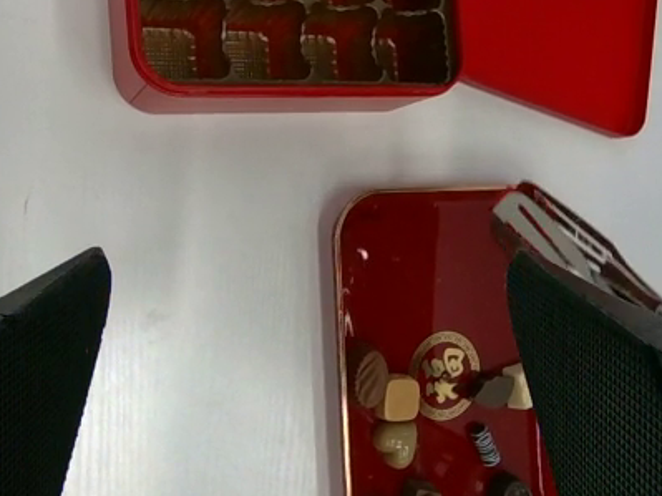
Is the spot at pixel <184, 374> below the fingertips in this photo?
Yes
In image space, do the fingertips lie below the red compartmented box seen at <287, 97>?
Yes
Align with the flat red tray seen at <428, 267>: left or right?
Right
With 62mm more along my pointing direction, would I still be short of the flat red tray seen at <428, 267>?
Yes
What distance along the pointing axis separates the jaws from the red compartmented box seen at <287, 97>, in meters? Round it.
0.16m
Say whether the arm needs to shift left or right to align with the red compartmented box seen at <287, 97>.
Left
